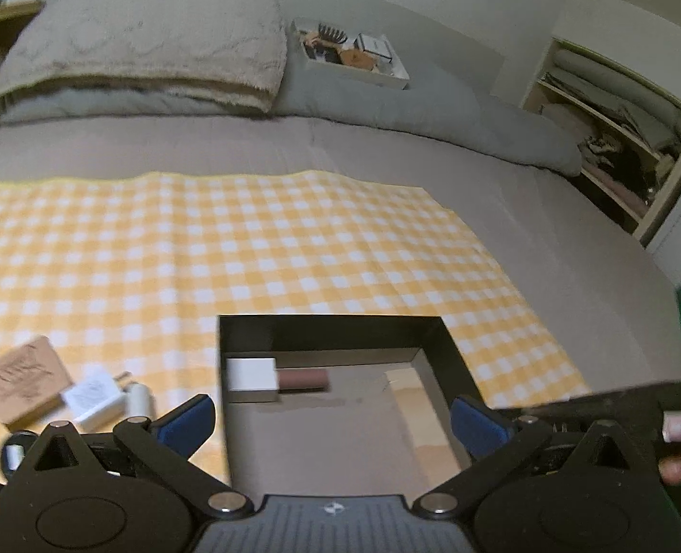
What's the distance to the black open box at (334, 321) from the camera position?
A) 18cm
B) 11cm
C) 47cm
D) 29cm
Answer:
D)
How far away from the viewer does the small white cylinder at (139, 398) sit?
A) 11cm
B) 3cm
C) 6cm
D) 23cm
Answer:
D)
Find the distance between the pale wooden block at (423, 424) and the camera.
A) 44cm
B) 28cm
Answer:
B)
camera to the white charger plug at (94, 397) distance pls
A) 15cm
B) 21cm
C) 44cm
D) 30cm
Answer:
B)
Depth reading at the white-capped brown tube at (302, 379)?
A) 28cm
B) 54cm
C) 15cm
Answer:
A)
